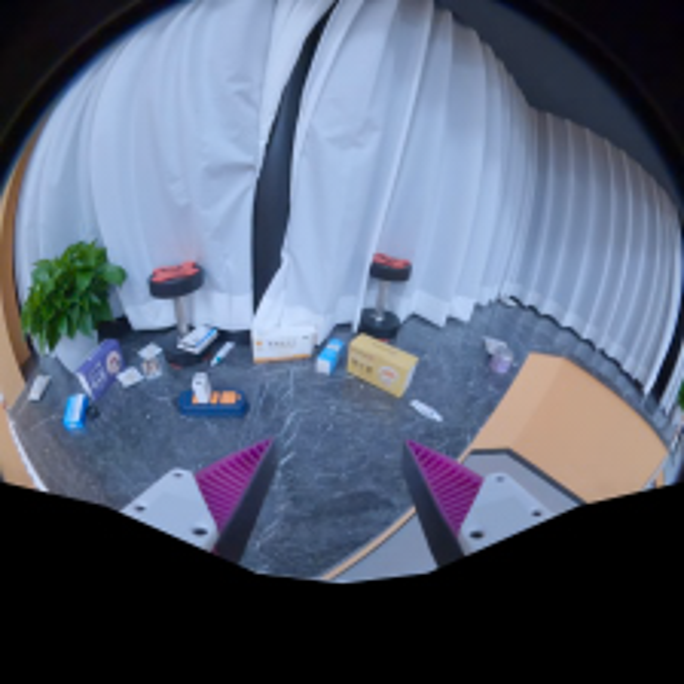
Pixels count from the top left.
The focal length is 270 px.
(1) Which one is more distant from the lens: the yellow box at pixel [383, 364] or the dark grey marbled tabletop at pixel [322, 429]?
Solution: The yellow box is the more distant one.
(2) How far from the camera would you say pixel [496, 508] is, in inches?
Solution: 2.8 in.
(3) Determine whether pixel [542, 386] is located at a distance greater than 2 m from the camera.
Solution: No
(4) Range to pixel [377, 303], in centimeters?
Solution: Approximately 93.8 cm.
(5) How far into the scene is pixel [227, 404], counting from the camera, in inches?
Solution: About 21.7 in.
